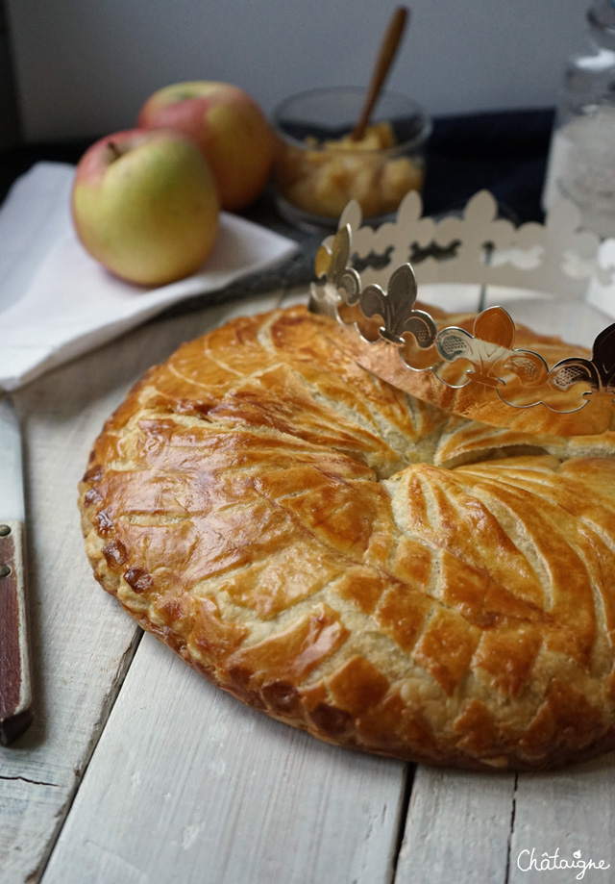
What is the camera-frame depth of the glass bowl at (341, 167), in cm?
81.5
